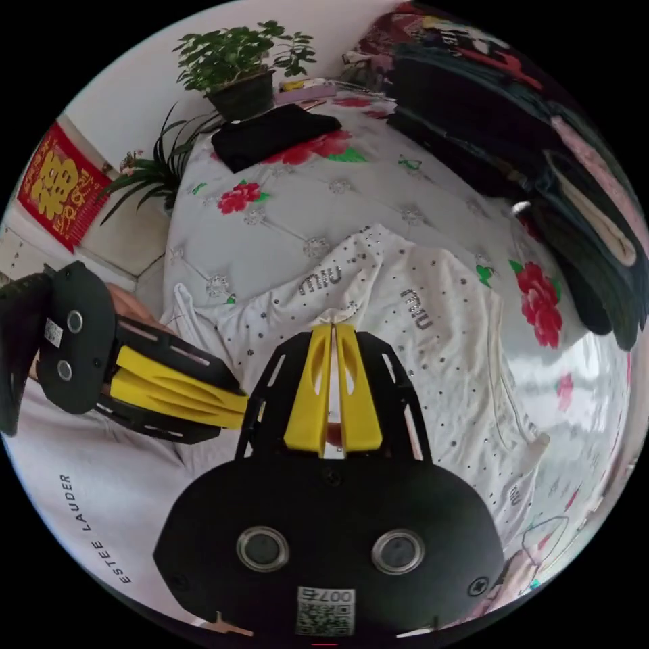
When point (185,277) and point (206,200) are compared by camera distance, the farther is point (206,200).
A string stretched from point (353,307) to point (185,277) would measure 22.7cm.
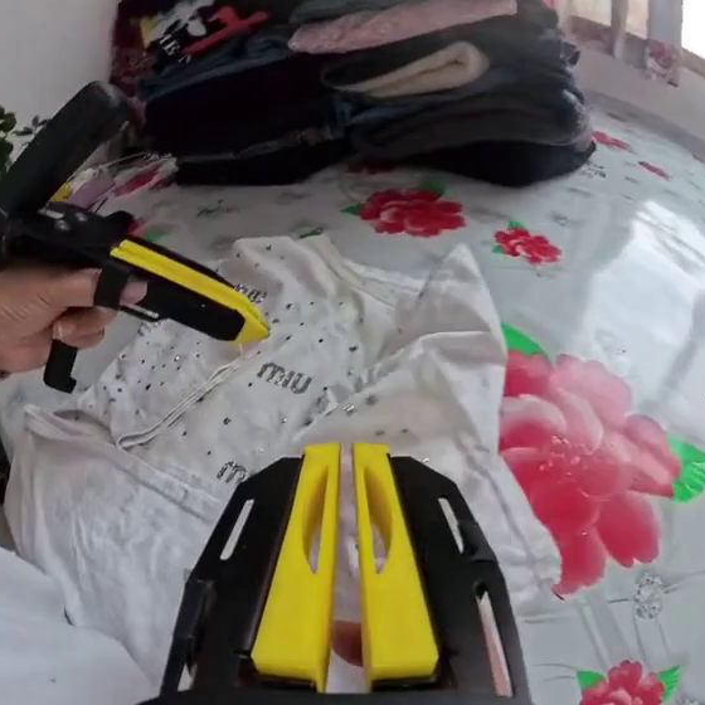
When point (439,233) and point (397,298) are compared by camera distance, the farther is point (439,233).
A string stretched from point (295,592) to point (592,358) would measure 31.6cm.
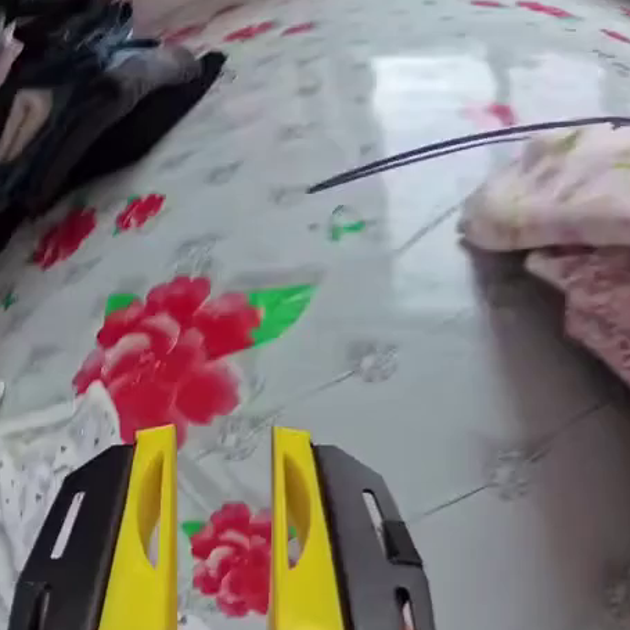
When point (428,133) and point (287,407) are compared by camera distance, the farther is point (428,133).
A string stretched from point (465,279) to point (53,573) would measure 31.6cm.
